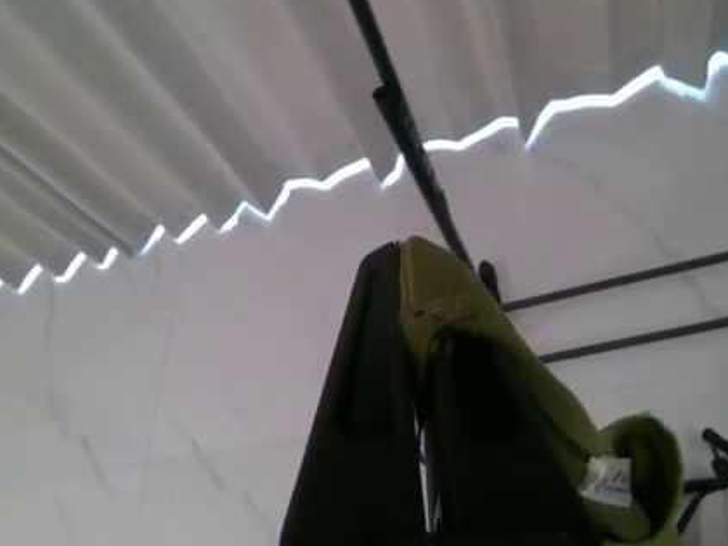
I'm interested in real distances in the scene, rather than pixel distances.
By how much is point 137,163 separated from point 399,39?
0.80 metres

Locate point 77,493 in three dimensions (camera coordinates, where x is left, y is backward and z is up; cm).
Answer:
(77.6, -149.0, -59.7)

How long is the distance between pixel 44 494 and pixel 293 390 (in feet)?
2.60

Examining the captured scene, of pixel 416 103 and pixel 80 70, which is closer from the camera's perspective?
pixel 80 70

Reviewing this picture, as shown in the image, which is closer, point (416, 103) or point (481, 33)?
point (481, 33)

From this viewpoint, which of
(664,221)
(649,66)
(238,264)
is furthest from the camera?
(238,264)

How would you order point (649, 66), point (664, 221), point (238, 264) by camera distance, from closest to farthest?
1. point (664, 221)
2. point (649, 66)
3. point (238, 264)

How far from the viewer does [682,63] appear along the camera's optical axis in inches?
53.97

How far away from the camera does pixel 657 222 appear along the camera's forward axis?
1.27 metres

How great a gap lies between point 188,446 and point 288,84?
96.3 cm

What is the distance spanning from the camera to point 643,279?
3.980 feet

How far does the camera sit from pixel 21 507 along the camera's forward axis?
60.40 inches

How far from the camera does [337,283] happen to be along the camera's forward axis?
151.3cm

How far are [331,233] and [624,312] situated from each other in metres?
0.79

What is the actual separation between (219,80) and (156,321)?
735 mm

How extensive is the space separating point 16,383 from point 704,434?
1.89 metres

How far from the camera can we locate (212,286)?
1663mm

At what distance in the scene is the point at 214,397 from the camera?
1.48m

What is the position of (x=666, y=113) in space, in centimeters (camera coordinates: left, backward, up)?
(-75.3, -139.6, 39.7)

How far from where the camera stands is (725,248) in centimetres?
117.9

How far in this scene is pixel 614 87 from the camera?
1.45 metres

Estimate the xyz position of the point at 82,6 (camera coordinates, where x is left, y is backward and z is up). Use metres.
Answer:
(0.608, -1.197, 0.577)

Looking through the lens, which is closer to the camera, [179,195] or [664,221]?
[664,221]
